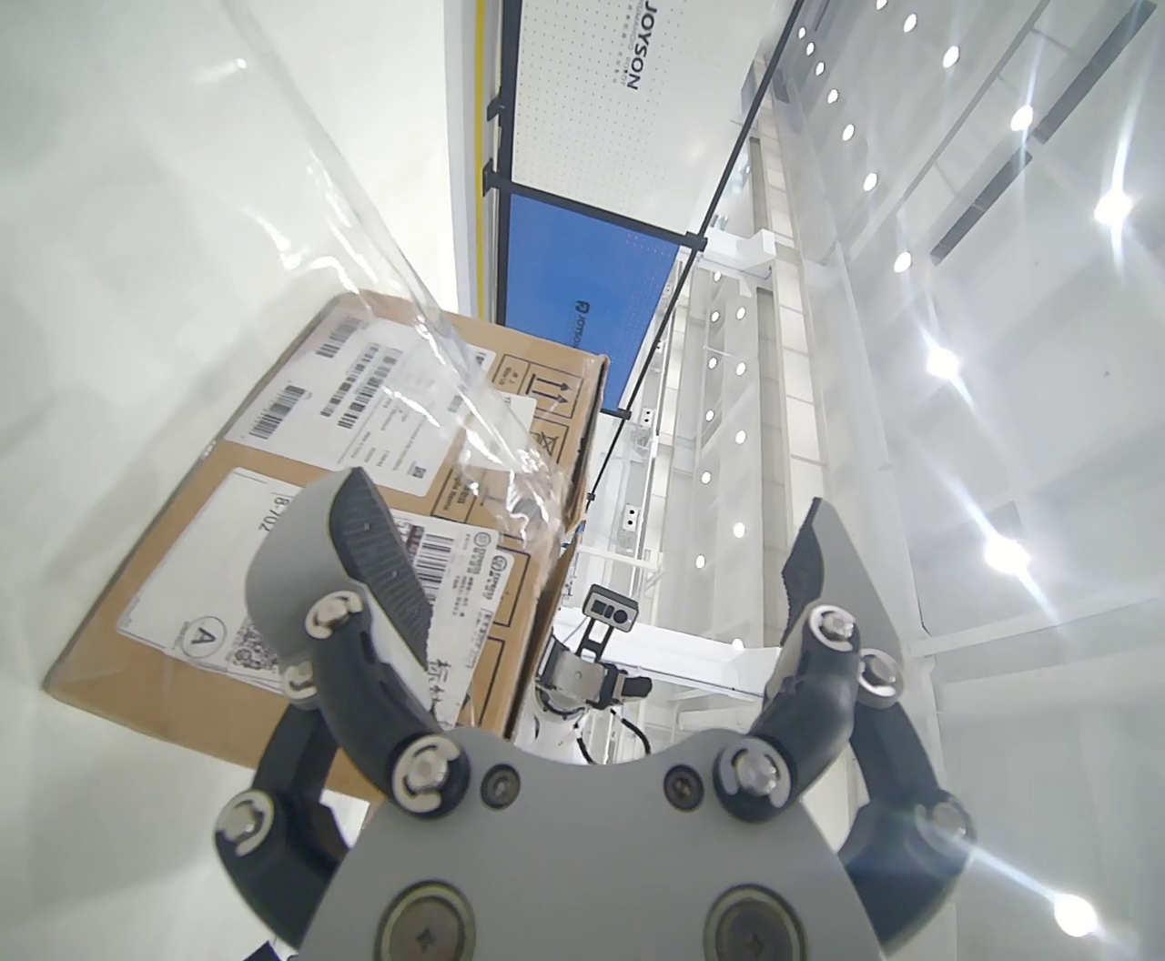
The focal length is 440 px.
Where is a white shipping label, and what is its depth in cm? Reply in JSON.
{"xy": [366, 395], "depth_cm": 22.0}
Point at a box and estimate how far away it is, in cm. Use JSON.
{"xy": [167, 655], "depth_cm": 15.3}
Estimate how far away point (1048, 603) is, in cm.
337.2
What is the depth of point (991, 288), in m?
4.385
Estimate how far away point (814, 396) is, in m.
6.293
